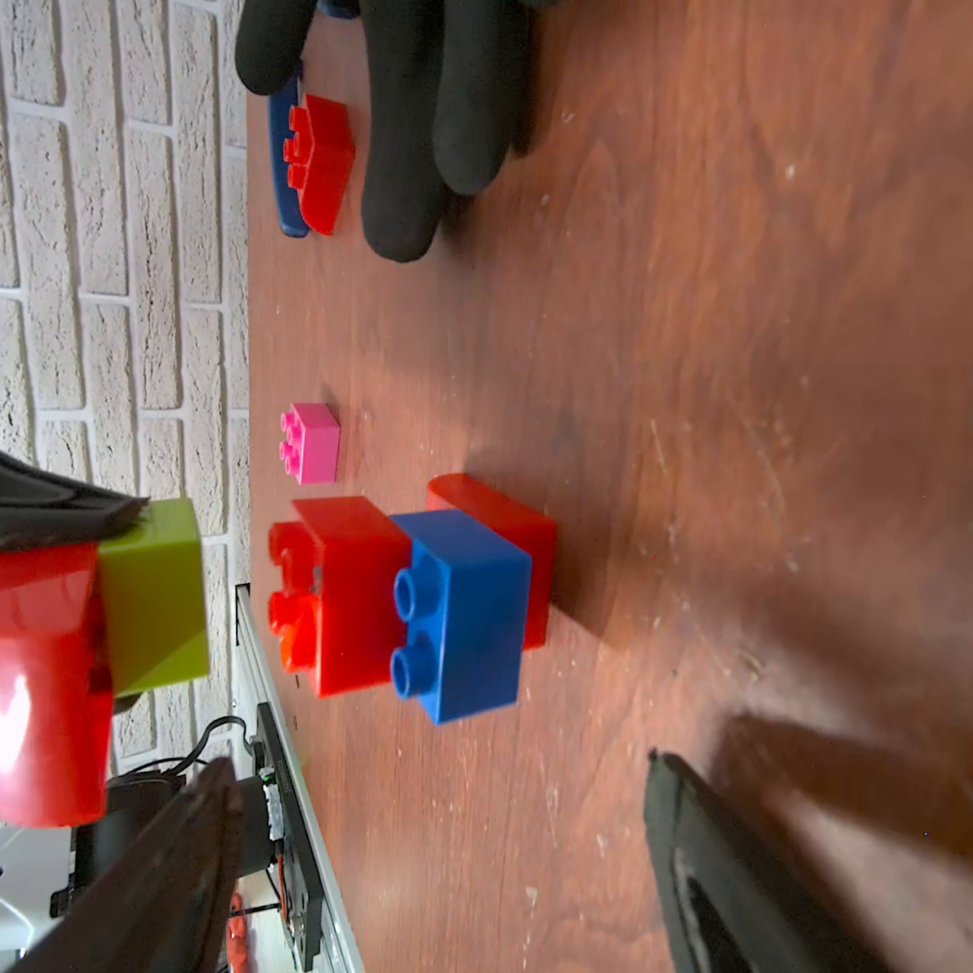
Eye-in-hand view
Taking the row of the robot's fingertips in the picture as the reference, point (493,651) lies above it.
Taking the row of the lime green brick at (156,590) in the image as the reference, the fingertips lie below it.
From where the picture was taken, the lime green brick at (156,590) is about 5 inches away.
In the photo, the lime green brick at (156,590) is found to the left of the gripper.
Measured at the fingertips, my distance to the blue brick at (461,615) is 1 inch.
